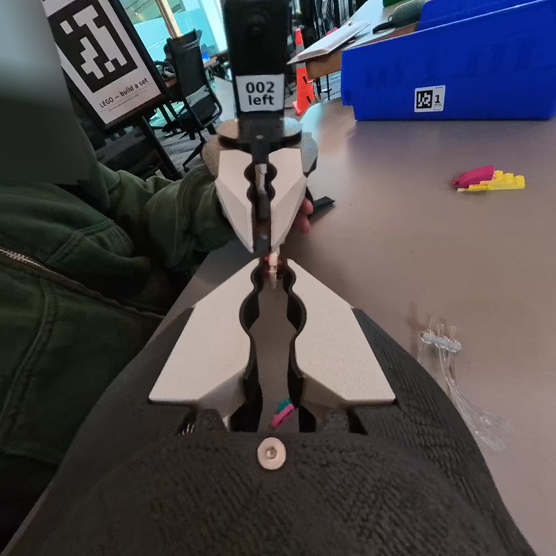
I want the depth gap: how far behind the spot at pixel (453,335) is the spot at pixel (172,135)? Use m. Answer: Approximately 3.676 m
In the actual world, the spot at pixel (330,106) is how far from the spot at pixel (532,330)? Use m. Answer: Approximately 0.586 m
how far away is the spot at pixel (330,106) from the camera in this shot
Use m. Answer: Approximately 0.562 m
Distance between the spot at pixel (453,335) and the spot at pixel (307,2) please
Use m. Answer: Approximately 5.439 m
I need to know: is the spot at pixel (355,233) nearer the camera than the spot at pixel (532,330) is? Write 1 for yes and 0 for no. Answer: 0
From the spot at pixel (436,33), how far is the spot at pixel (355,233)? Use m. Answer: Approximately 0.260 m
